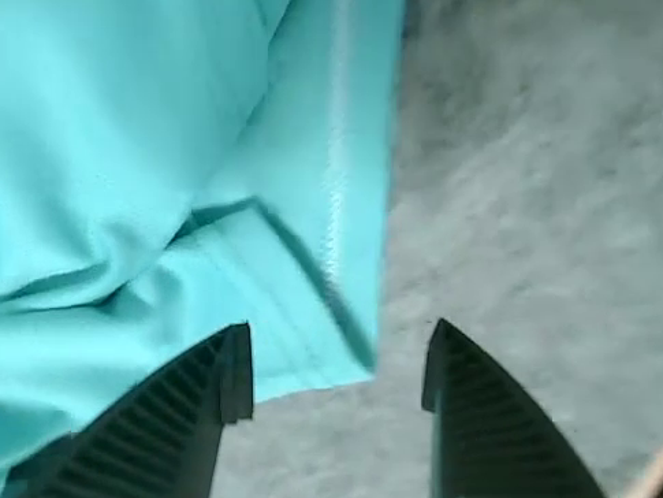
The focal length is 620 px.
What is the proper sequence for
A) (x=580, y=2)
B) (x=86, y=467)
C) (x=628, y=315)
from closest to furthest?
1. (x=86, y=467)
2. (x=580, y=2)
3. (x=628, y=315)

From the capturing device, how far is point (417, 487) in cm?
24.1

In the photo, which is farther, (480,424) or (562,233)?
(562,233)

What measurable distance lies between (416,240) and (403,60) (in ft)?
0.17

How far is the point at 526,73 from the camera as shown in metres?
0.15

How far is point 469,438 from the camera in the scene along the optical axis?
9.6 cm

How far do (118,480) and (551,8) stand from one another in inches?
5.17

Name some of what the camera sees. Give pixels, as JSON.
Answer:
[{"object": "turquoise shirt", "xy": [99, 141]}]

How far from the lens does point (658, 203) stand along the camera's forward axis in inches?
7.07

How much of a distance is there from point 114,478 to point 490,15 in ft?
0.40

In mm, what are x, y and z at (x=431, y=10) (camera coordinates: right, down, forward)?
(22, -53, 140)

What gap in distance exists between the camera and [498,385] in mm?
108

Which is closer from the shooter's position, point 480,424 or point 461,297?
point 480,424

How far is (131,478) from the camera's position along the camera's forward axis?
0.09 metres

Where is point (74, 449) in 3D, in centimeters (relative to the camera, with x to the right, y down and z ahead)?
(-3.8, 3.0, 9.0)

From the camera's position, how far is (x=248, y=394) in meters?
0.12

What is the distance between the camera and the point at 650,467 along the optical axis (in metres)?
0.25

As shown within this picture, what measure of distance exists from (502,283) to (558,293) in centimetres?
1.9
